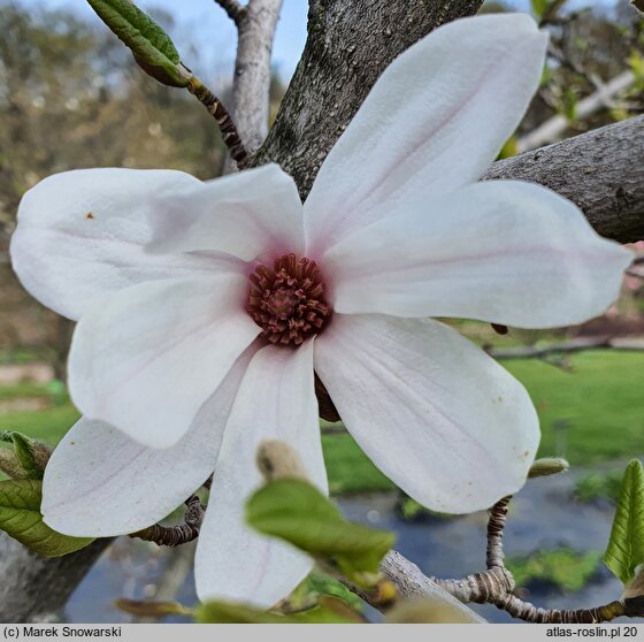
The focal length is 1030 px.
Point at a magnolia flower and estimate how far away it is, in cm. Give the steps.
Pixel: (311, 305)
Endpoints: (48, 466), (536, 185)
Apparent size = √((536 − 48)² + (466 − 185)²) = 563 px
Actual size ≈ 12.9 cm
Depth = focal length × actual size / apparent size = 1030 × 12.9 / 563 = 23.6 cm
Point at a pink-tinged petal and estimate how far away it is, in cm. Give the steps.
Pixel: (482, 261)
Endpoints: (323, 264), (631, 257)
Apparent size = √((631 − 323)² + (264 − 257)²) = 308 px
Actual size ≈ 6.6 cm
Depth = focal length × actual size / apparent size = 1030 × 6.6 / 308 = 22.1 cm
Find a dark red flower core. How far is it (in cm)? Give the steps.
Pixel: (289, 300)
Endpoints: (283, 257), (293, 344)
Apparent size = √((293 − 283)² + (344 − 257)²) = 88 px
Actual size ≈ 2.2 cm
Depth = focal length × actual size / apparent size = 1030 × 2.2 / 88 = 25.8 cm
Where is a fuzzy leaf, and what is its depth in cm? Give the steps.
Pixel: (317, 527)
Endpoints: (254, 494), (380, 560)
Apparent size = √((380 − 254)² + (560 − 494)²) = 142 px
Actual size ≈ 2.6 cm
Depth = focal length × actual size / apparent size = 1030 × 2.6 / 142 = 18.9 cm
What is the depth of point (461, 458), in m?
0.233
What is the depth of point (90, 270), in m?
0.240
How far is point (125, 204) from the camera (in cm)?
23.8
